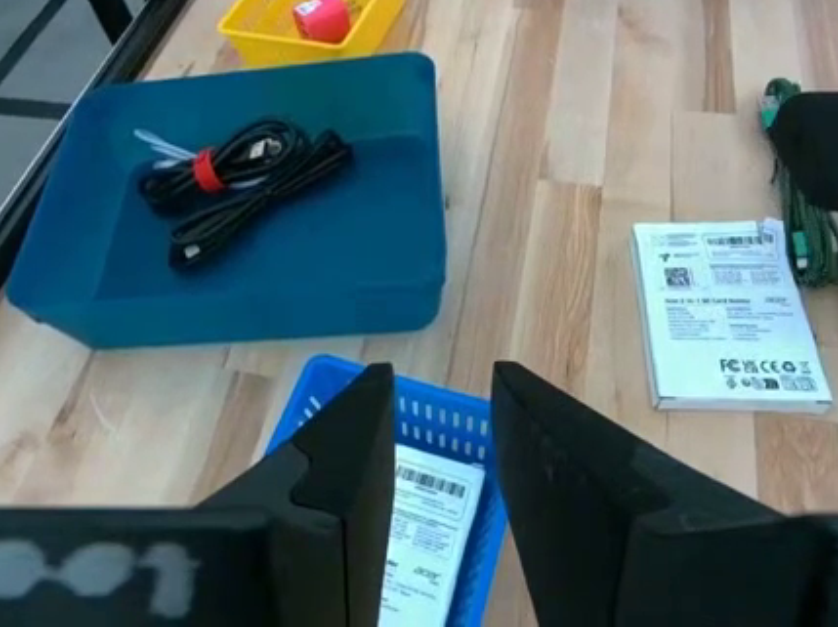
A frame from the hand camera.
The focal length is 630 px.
**Of the white labelled packet and the wooden worktop, which lies nearer to the camera?
(1) the wooden worktop
(2) the white labelled packet**
2

**To pick up the white printed box, how wide is it across?
(1) 8.8 cm
(2) 13.1 cm
(3) 5.9 cm
(4) 19.6 cm**
1

**At what distance from the camera does the big teal tray appear?
(1) 44.7 cm
(2) 111.4 cm
(3) 28.3 cm
(4) 70.5 cm**
1

**Can you see whether the white printed box or the yellow basket is farther from the camera?
(1) the yellow basket
(2) the white printed box**
1

